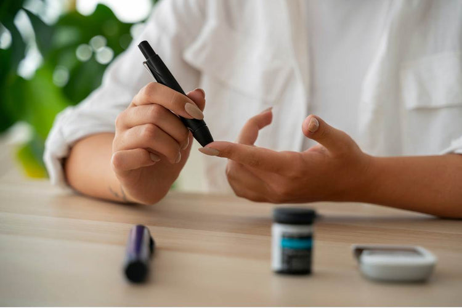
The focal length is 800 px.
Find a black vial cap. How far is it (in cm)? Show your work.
Location: (294, 215)
Edge pixels: (273, 215), (315, 216)
Size in pixels = √((315 − 273)² + (216 − 215)²) = 42 px
True size ≈ 3.2 cm
Distance = focal length × true size / size in pixels = 800 × 3.2 / 42 = 61.0 cm
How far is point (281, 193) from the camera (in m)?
0.824
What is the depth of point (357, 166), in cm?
82.4
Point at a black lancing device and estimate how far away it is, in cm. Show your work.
Location: (174, 85)
Edge pixels: (141, 42), (207, 144)
Size in pixels = √((207 − 141)² + (144 − 42)²) = 121 px
True size ≈ 11.6 cm
Distance = focal length × true size / size in pixels = 800 × 11.6 / 121 = 76.7 cm
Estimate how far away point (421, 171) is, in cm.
86.9
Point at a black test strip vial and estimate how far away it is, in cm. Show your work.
Location: (292, 240)
Edge pixels: (291, 273), (294, 207)
Size in pixels = √((294 − 291)² + (273 − 207)²) = 66 px
True size ≈ 5.0 cm
Distance = focal length × true size / size in pixels = 800 × 5.0 / 66 = 60.6 cm
